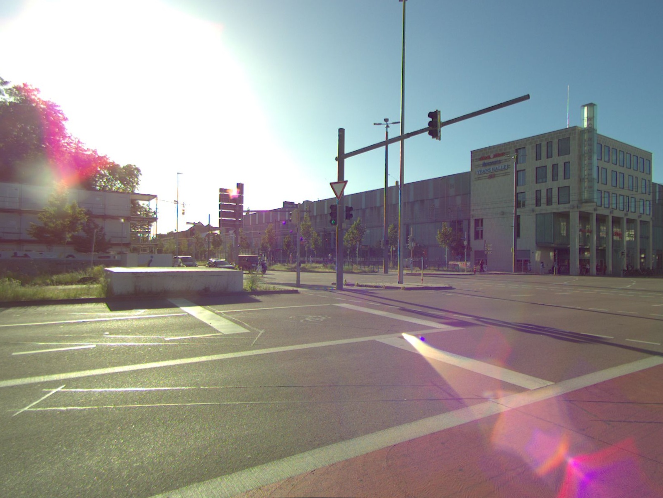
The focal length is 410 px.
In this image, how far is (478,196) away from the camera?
241ft

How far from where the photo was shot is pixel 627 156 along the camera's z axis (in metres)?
71.4

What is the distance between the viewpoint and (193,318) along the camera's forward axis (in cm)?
839

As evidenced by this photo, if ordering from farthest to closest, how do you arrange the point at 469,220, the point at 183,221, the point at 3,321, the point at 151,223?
the point at 469,220
the point at 151,223
the point at 183,221
the point at 3,321

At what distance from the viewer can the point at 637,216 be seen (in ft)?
242

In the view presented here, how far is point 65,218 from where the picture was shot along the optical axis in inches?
991

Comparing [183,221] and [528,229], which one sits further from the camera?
[528,229]

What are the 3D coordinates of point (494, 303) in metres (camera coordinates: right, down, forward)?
(4.74, 1.54, 12.03)

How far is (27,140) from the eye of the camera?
4560 cm

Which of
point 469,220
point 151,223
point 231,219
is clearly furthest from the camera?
point 469,220

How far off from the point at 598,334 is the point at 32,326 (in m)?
10.4

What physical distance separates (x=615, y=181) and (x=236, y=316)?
78.2m

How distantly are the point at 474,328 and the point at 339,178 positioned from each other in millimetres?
9569

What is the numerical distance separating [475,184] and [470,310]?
223 ft

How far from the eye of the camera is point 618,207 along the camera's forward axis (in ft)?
228

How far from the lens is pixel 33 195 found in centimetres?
4039

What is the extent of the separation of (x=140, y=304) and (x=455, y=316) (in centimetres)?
770

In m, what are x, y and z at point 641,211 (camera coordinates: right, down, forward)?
(55.23, -6.43, 74.39)

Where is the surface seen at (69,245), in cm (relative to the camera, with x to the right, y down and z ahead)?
(-2757, -31, 4206)

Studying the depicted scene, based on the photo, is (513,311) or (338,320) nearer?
(338,320)

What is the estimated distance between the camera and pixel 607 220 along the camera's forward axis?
67.0 meters

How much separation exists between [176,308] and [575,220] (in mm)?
65445

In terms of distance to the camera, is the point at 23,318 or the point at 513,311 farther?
the point at 513,311
